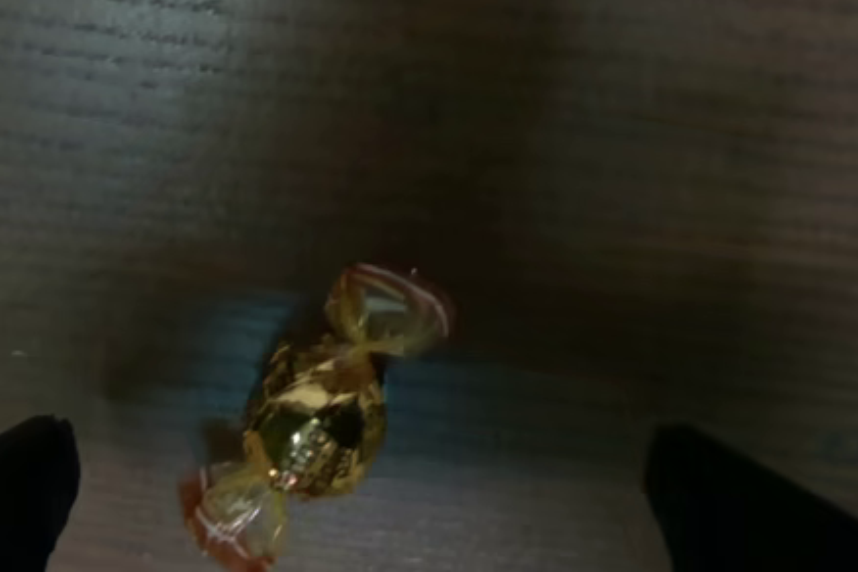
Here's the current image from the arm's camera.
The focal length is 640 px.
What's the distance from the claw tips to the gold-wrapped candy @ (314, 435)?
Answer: The gap from the gripper tips to the gold-wrapped candy @ (314, 435) is around 10 millimeters.
